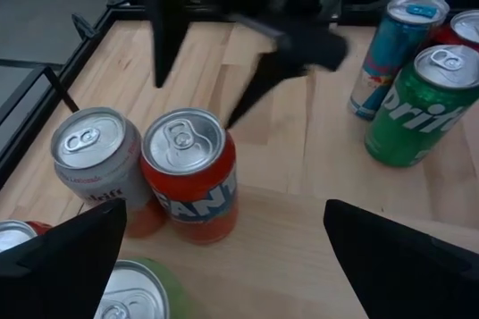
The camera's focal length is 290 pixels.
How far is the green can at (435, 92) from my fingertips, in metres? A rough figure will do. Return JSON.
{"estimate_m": 0.25}

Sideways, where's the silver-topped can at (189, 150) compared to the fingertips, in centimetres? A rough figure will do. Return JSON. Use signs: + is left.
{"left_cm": 2}

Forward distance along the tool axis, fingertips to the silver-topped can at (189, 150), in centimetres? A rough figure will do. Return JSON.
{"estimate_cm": 8}

